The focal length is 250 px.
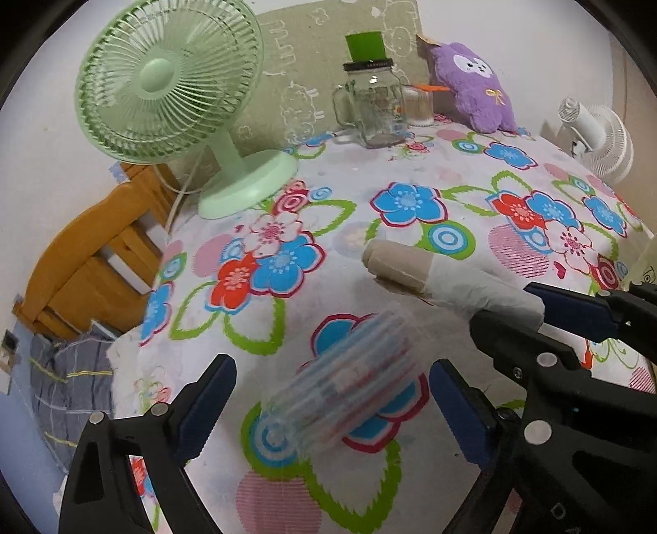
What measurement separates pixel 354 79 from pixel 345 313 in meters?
0.315

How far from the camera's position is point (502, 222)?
19.7cm

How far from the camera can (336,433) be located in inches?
5.19

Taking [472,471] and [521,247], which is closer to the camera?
[472,471]

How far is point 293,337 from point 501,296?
138 mm

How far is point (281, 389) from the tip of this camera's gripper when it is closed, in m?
0.049

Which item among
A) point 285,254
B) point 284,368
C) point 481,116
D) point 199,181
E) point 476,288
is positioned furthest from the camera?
point 199,181

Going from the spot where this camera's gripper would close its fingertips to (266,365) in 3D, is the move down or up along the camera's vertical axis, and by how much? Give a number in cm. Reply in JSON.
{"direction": "down", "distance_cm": 2.1}

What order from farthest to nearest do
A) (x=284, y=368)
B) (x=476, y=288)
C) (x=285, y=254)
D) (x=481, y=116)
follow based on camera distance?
(x=481, y=116)
(x=285, y=254)
(x=284, y=368)
(x=476, y=288)

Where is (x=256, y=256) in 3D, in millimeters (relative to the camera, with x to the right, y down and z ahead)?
(-76, -31, 246)

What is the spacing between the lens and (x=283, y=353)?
0.570ft

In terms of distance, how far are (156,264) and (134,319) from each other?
255 millimetres

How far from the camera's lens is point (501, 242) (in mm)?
185

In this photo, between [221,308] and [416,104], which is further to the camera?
[416,104]

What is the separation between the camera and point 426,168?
277 millimetres

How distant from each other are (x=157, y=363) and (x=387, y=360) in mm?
209

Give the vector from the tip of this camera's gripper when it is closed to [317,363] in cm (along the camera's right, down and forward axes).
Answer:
(-0.8, 1.1, 1.6)

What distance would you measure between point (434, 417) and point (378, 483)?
0.051m

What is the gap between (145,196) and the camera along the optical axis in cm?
36.4

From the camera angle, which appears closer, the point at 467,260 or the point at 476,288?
the point at 476,288

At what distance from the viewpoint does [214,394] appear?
87mm

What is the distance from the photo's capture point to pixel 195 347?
0.194m

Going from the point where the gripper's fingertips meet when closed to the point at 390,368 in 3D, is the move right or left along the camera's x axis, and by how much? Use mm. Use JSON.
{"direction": "right", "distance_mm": 33}

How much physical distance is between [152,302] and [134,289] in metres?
0.448

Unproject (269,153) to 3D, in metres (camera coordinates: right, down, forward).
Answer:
(-0.101, -0.220, 0.369)

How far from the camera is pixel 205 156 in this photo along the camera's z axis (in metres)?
0.395

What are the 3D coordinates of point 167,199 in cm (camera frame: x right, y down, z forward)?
(-31.4, -16.8, 39.1)
